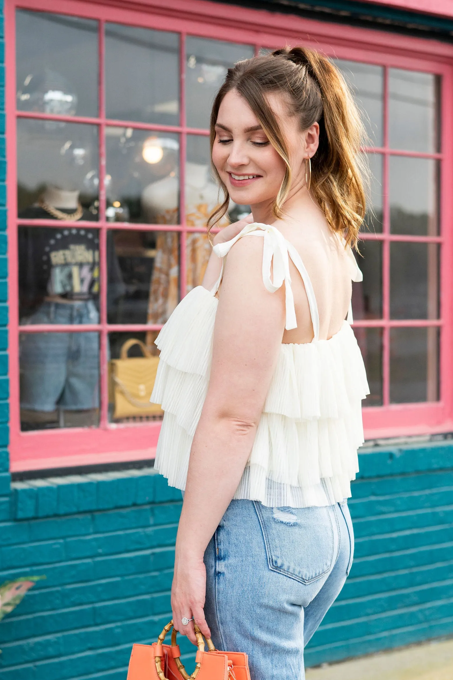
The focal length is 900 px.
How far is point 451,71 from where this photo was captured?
4.55 meters

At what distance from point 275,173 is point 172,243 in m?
2.06

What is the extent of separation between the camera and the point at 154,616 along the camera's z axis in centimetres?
345

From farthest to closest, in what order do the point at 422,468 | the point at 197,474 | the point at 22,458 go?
the point at 422,468
the point at 22,458
the point at 197,474

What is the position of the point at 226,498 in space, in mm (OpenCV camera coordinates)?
(0, 292, 1639)

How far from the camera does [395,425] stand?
4.35 meters

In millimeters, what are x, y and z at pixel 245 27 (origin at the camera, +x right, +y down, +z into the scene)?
(80, -1319, 3839)

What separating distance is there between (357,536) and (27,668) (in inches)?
62.2

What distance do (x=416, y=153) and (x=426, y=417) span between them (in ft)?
4.28

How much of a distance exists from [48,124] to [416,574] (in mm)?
2611

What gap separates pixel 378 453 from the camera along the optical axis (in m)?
4.05

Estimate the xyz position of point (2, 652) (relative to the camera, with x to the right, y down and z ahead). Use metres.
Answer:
(-0.79, 1.10, 3.11)

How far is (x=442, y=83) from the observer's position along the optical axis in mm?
4520

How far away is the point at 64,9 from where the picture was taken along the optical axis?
11.1 ft

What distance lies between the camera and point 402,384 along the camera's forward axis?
14.6 ft

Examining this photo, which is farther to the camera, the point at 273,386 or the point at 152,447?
the point at 152,447

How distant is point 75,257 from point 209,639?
2.14m

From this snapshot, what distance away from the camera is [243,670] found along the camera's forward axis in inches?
62.4

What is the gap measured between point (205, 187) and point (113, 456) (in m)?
1.23

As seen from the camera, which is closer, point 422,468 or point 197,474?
point 197,474

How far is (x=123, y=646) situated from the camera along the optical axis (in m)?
3.37

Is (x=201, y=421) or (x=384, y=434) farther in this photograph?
(x=384, y=434)

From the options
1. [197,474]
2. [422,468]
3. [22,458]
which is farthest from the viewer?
[422,468]
